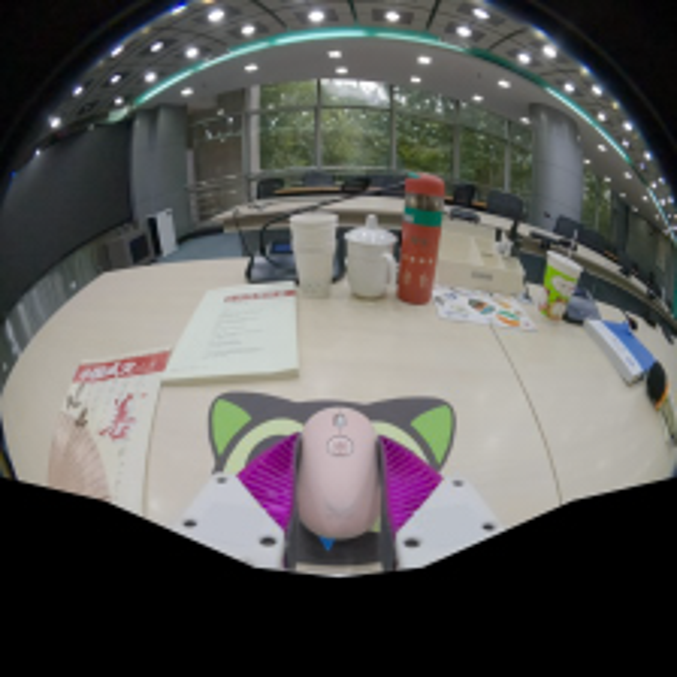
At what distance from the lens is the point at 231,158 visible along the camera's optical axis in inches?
152.05

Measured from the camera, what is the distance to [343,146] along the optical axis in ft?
12.811

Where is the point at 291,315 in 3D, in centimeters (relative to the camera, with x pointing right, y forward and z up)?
(-7.2, 40.0, 3.3)

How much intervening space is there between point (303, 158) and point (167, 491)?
520.2 centimetres

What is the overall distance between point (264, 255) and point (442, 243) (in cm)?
39.6

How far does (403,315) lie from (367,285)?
0.080 meters

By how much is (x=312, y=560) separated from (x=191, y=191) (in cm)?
573.7

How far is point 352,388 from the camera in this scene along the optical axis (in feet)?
0.954

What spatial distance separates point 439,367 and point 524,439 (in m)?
0.145

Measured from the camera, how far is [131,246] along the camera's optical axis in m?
2.717

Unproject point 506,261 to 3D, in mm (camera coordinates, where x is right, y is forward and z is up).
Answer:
(386, 503, 176)

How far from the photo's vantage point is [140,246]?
2.911 metres

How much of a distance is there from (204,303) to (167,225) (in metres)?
4.175

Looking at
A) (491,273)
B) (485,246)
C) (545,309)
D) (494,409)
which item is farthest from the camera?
(485,246)

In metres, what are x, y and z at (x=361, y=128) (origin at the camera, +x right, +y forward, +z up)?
(0.405, 3.673, 3.814)

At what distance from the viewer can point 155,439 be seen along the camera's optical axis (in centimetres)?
21.5

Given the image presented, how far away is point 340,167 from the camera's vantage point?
13.598 ft

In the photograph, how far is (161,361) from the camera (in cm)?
31.7

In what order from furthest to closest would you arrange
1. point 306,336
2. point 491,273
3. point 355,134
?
point 355,134 > point 491,273 > point 306,336

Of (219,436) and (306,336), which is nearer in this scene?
(219,436)

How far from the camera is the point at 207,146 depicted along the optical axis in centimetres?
363.9

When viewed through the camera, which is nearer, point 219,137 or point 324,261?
point 324,261

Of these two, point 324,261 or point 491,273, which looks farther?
point 491,273
